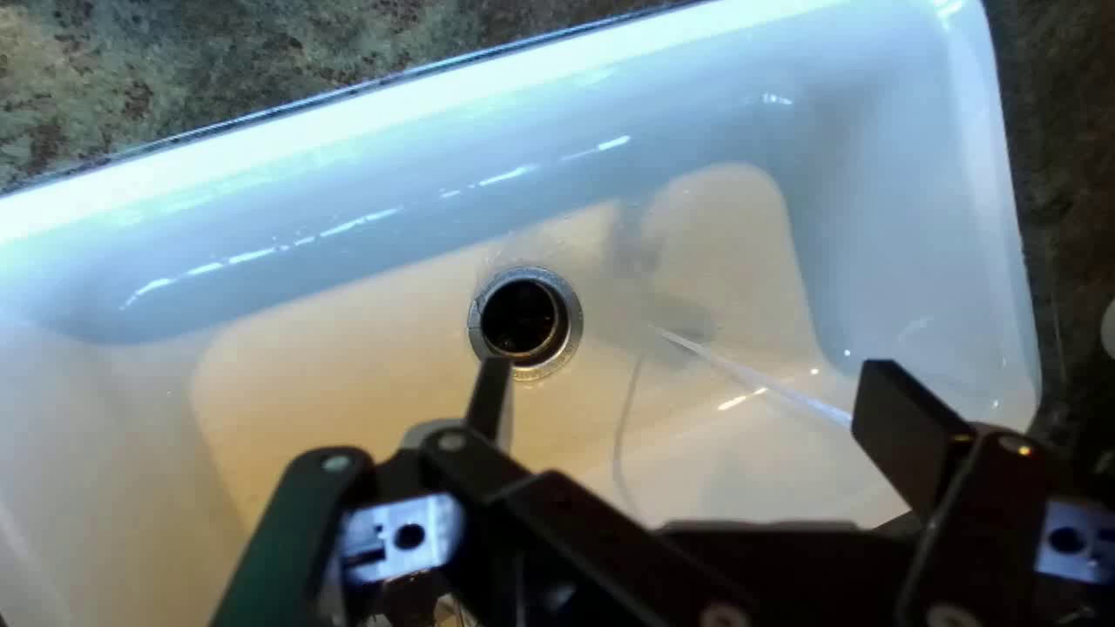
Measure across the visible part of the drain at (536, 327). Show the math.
Real span ≈ 10.9 cm
Edges: (480, 292), (573, 350)
Span in pixels = √((573 − 480)² + (350 − 292)²) = 110 px
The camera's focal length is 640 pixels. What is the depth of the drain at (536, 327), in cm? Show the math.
Distance from the camera = focal length × real span / span in pixels = 640 × 10.9 / 110 = 63.4 cm
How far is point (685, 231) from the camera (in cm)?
63.7
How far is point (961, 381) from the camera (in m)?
0.576
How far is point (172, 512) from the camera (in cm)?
51.9
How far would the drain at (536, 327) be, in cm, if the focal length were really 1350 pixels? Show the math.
Distance from the camera = focal length × real span / span in pixels = 1350 × 10.9 / 110 = 133.8 cm
